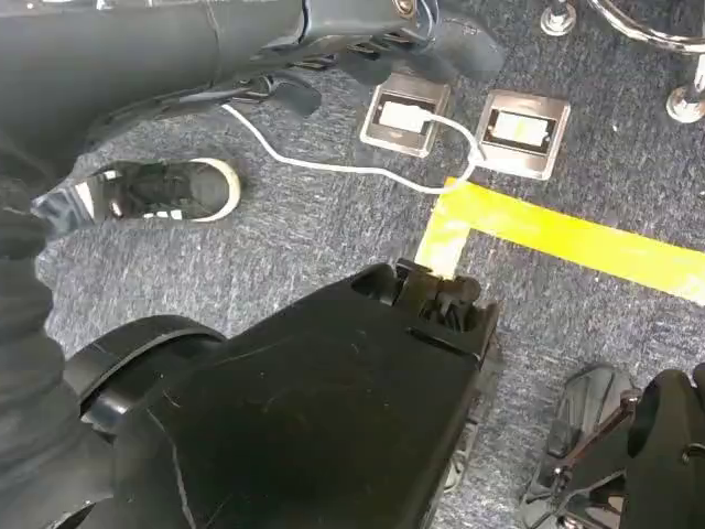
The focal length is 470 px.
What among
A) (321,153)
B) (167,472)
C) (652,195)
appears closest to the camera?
(167,472)

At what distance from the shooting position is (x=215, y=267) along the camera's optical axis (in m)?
0.92

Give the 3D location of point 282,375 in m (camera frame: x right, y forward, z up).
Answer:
(-0.027, 0.185, -0.043)

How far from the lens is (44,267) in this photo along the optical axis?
1116 mm

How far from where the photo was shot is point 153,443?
0.15 meters

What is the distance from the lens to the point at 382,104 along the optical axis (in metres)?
0.82

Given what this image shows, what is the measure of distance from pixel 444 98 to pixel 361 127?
151mm

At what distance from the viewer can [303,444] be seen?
0.515ft

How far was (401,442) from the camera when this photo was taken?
0.17 metres

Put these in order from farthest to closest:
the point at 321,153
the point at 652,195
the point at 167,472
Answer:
the point at 321,153 > the point at 652,195 > the point at 167,472

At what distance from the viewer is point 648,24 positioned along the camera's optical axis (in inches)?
26.34

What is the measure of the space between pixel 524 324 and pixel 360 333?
1.760 feet

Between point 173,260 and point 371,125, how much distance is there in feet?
1.54

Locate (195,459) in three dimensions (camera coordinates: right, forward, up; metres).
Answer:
(-0.048, 0.149, -0.060)

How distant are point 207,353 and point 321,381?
0.158 ft

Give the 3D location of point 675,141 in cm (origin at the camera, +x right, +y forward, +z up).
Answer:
(45.7, 62.9, 17.4)

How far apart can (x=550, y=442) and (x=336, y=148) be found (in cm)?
58.9

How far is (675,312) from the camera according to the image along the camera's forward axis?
0.61 meters

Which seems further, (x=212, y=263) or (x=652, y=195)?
(x=212, y=263)

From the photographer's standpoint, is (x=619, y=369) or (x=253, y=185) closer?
(x=619, y=369)

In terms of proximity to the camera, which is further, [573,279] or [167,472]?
[573,279]

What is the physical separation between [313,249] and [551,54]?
0.50 m

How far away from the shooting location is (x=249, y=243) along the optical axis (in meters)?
0.89
